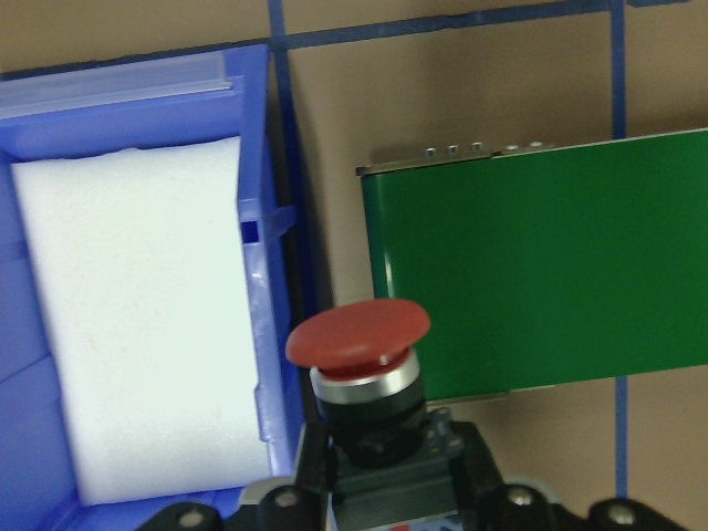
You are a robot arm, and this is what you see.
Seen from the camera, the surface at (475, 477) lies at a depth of 11.9 cm.
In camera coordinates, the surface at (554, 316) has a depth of 33.0 cm.
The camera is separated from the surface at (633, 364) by 33.6 cm.
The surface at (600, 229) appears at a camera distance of 32.1 cm.
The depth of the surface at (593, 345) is 33.4 cm.
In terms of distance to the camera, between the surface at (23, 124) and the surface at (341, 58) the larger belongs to the surface at (341, 58).
